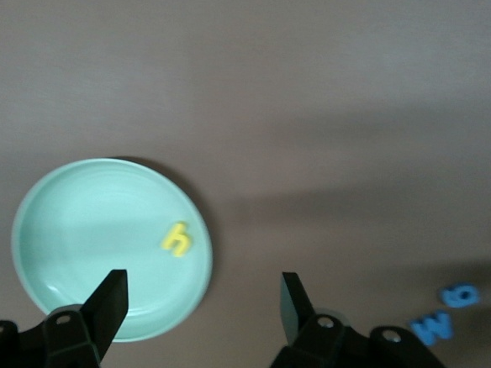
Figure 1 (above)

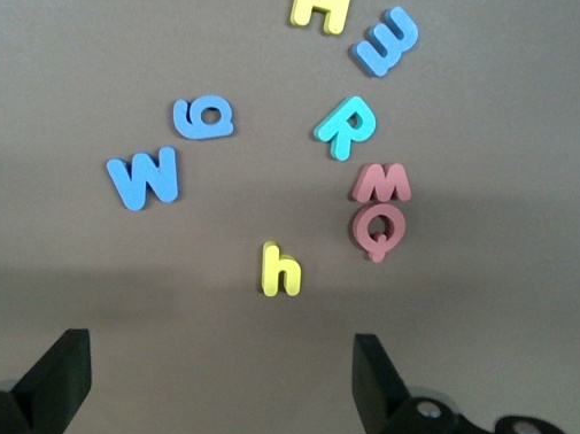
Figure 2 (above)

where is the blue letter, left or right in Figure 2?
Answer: left
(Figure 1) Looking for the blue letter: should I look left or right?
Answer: right
